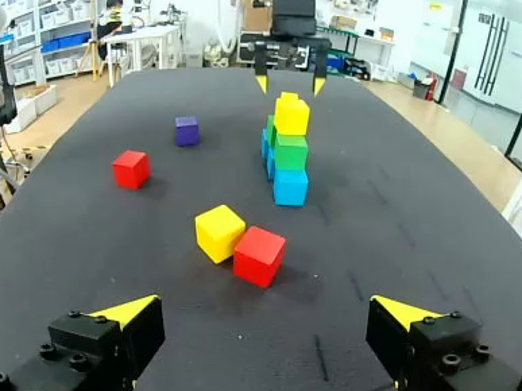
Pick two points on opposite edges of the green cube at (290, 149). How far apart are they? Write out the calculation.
True size ≈ 3.3 cm
Endpoints: (289, 168), (292, 136)
Apparent size = √((292 − 289)² + (168 − 136)²) = 32 px
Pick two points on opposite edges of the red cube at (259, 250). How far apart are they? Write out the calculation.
True size ≈ 4.2 cm
Endpoints: (247, 281), (268, 231)
Apparent size = √((268 − 247)² + (281 − 231)²) = 54 px
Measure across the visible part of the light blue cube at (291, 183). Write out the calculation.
True size ≈ 3.6 cm
Endpoints: (291, 170), (291, 205)
Apparent size = 205 − 170 = 35 px
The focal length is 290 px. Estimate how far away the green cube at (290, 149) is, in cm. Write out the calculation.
Depth = focal length × true size / apparent size = 290 × 3.3 / 32 = 29.9 cm
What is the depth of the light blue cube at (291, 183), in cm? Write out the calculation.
Depth = focal length × true size / apparent size = 290 × 3.6 / 35 = 29.8 cm
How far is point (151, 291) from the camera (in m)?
0.195
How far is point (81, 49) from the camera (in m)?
3.208
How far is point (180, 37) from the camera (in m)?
3.288
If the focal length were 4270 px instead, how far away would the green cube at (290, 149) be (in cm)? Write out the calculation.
Depth = focal length × true size / apparent size = 4270 × 3.3 / 32 = 440.3 cm
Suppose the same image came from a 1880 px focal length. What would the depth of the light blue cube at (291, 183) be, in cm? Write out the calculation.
Depth = focal length × true size / apparent size = 1880 × 3.6 / 35 = 193.4 cm
